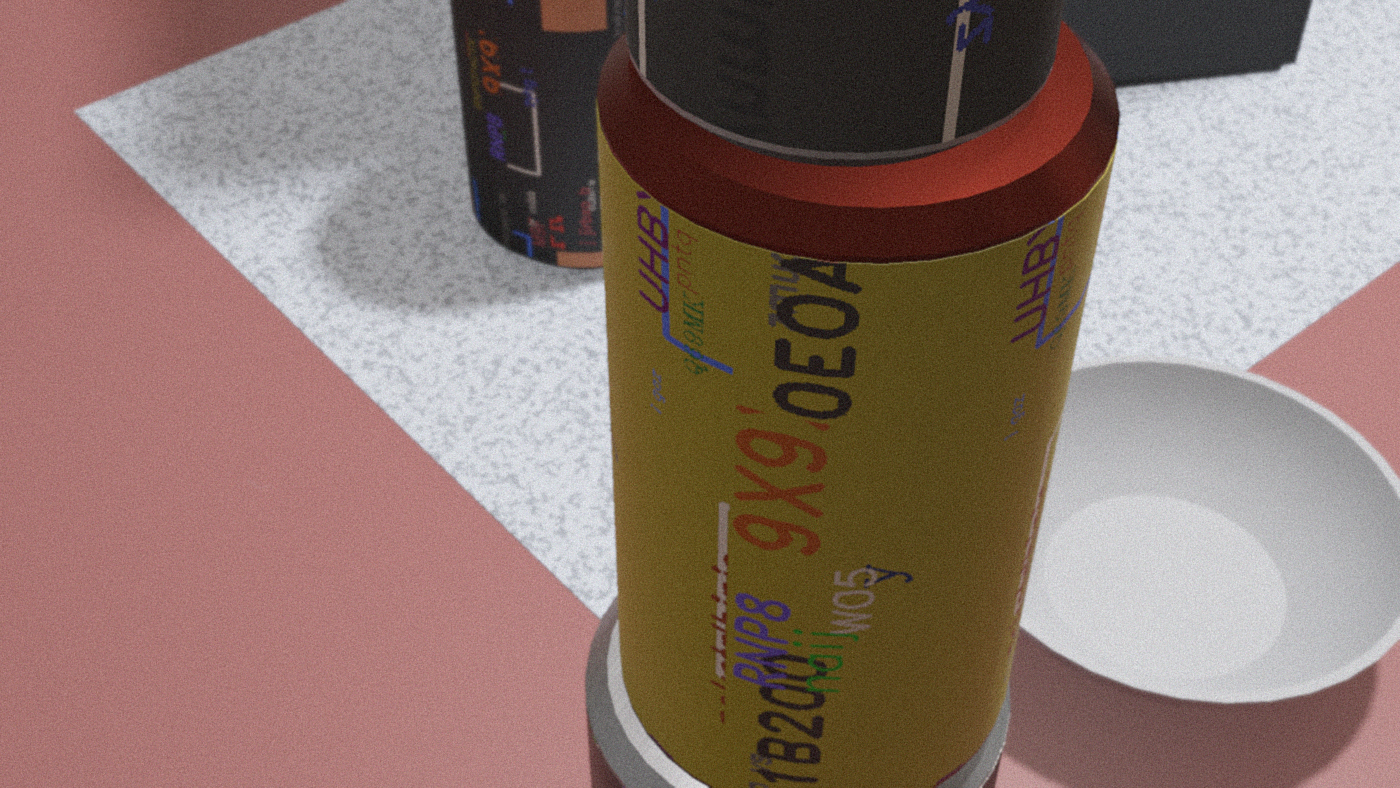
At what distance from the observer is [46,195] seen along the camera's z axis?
639 millimetres

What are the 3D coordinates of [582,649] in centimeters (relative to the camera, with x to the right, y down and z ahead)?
(-3.2, 7.1, 49.3)

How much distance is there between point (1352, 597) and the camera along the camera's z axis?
48.6 cm

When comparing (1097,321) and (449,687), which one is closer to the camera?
(449,687)

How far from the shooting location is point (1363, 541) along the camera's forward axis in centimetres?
49.5

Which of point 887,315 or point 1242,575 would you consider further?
point 1242,575

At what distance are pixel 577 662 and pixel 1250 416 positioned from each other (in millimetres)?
209

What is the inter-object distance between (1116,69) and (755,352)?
0.51m

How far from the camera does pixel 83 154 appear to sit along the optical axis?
2.155ft

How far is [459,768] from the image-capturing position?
465 millimetres

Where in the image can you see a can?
(837, 427)

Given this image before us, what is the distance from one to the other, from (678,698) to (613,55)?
102 millimetres

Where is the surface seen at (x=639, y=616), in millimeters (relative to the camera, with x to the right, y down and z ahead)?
(-9, 34, 274)

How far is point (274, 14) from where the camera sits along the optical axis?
28.60 inches

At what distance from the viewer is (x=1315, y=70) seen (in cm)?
70.0

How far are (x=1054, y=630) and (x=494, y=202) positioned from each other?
0.24 meters

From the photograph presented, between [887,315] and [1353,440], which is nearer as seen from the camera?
[887,315]

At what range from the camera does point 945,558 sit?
0.798ft
